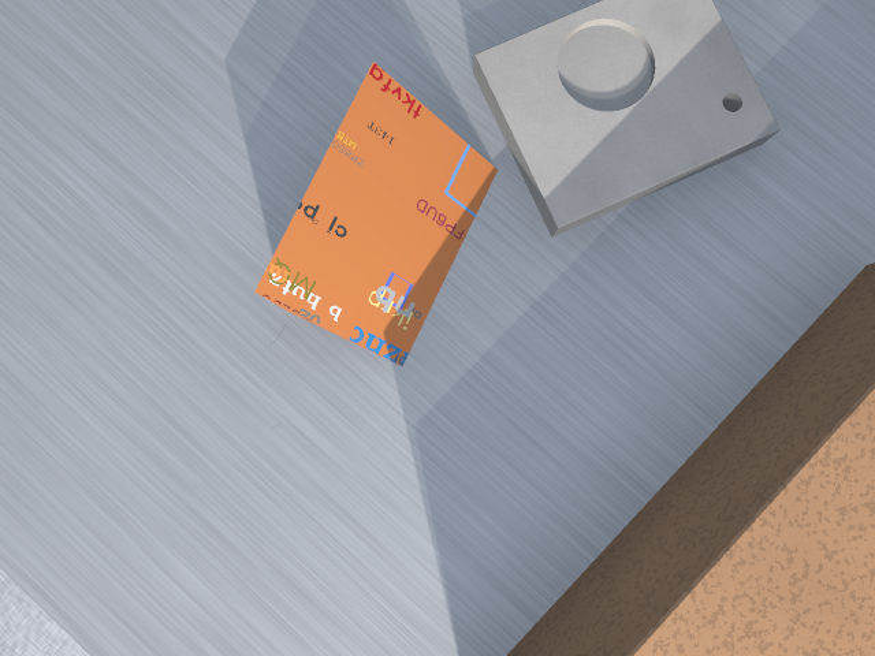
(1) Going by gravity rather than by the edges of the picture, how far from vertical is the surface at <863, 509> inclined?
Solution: 90°
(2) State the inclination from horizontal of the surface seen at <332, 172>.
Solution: 42°
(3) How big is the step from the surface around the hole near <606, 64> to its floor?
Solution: 0.004 m
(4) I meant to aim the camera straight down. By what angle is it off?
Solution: 6°
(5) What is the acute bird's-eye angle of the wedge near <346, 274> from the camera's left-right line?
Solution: 64°
